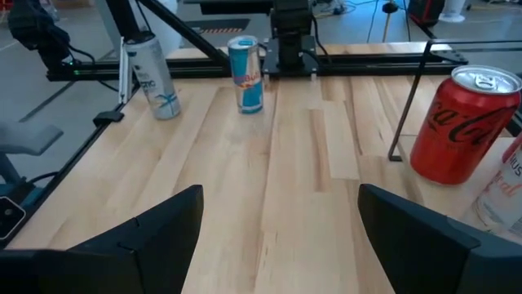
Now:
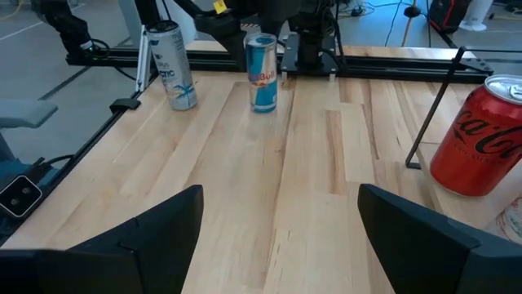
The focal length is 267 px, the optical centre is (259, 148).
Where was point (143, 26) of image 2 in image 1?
[121, 38]
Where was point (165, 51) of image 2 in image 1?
[144, 62]
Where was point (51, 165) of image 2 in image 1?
[34, 184]
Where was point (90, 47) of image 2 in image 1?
[70, 62]
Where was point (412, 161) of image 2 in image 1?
[394, 154]
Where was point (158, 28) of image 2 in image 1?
[136, 39]
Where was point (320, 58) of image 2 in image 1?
[300, 58]
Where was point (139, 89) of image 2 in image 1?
[122, 101]
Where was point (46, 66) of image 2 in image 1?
[29, 83]
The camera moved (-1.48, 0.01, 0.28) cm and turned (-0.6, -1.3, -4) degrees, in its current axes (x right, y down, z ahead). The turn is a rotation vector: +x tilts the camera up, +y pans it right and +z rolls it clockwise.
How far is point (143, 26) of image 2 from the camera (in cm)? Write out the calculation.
Match in image 1: (121, 38)
Lens distortion: small
Corrected for the turn = (121, 38) rotated by (0.6, 1.3, 4) degrees = (136, 27)
Shift in x = 136 - 143 = -7 px, too small to triangulate
Depth ≈ 58.8 cm
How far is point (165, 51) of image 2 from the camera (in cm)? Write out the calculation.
Match in image 1: (144, 62)
Lens distortion: small
Corrected for the turn = (144, 62) rotated by (0.6, 1.3, 4) degrees = (157, 52)
Shift in x = 157 - 165 = -8 px, too small to triangulate
Depth ≈ 44.8 cm
